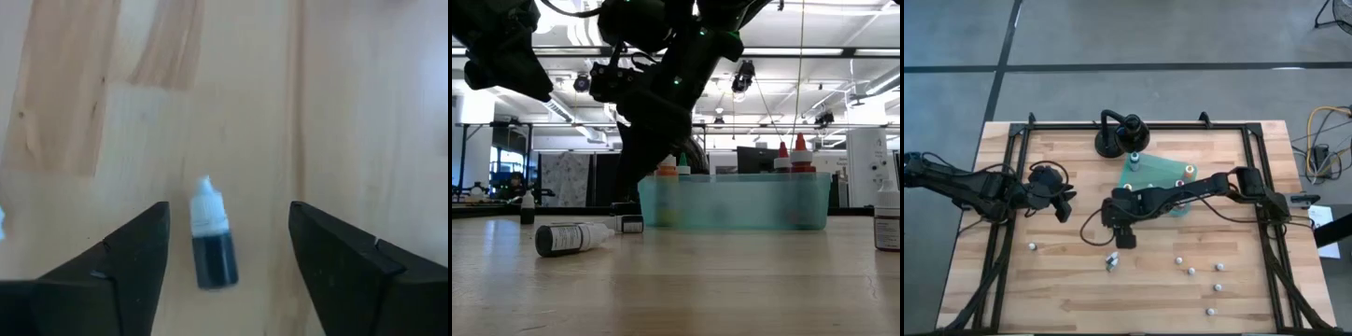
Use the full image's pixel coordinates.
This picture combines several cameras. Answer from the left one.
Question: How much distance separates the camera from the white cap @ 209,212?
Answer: Roughly 13.1 cm from the viewpoint.

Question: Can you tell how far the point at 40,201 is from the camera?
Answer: About 13.5 cm.

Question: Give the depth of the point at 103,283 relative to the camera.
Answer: 5.5 cm or so.

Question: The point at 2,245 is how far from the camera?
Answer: Maybe 13.0 cm.

